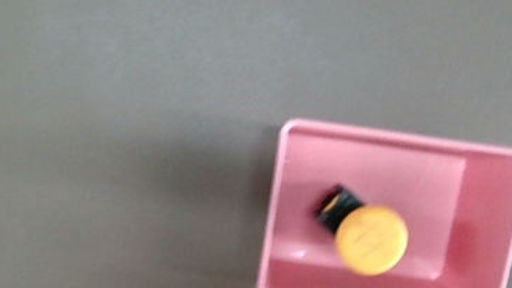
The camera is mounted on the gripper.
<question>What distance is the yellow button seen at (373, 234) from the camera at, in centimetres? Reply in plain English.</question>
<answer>The camera is 29.9 cm from the yellow button seen at (373, 234).</answer>
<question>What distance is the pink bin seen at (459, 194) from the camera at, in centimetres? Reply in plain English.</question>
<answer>The camera is 37.2 cm from the pink bin seen at (459, 194).</answer>
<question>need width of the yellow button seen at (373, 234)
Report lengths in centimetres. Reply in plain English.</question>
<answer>3.9 cm or so.</answer>
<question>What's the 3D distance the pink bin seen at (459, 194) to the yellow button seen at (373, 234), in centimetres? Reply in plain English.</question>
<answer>My estimate is 11.2 cm.</answer>
